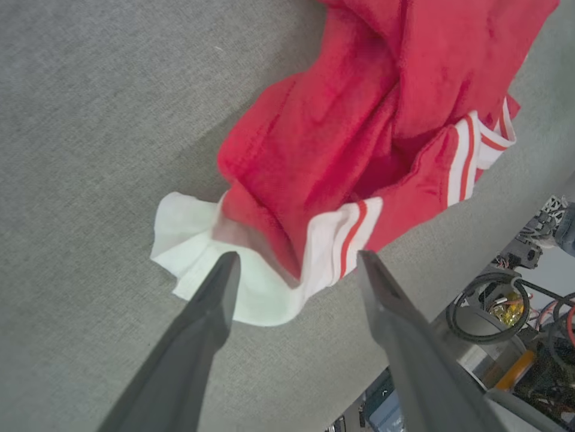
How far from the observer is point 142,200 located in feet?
0.558

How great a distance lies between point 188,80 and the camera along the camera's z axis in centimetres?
16.5

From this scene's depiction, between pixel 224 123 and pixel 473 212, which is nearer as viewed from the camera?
pixel 224 123

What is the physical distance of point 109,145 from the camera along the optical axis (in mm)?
162

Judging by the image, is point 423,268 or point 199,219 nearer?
point 199,219

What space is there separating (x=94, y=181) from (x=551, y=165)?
0.396 meters

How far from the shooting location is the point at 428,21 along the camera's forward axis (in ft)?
0.436

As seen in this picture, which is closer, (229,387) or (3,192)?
(3,192)

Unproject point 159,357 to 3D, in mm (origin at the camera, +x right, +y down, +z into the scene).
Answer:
(-28, 31, 65)

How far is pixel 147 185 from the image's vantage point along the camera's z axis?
16.9cm

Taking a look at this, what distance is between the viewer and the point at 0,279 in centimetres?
16.7

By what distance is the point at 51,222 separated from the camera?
0.165 metres

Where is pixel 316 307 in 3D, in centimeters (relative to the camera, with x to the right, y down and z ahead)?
(2.2, 6.8, 22.1)

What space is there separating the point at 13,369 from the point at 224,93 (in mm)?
208

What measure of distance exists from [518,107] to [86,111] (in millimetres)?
289

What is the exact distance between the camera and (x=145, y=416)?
55 mm

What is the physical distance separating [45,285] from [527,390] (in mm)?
544

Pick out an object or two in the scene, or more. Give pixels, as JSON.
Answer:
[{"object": "white sleeve", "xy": [255, 294]}]
